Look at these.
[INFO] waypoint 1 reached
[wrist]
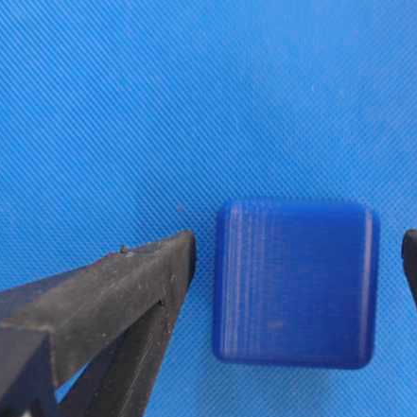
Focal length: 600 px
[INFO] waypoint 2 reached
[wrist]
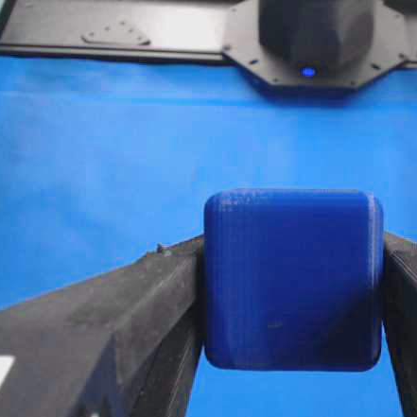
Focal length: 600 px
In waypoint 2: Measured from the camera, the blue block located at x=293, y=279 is 14.0cm away.
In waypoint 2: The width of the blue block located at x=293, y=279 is 4.2cm.
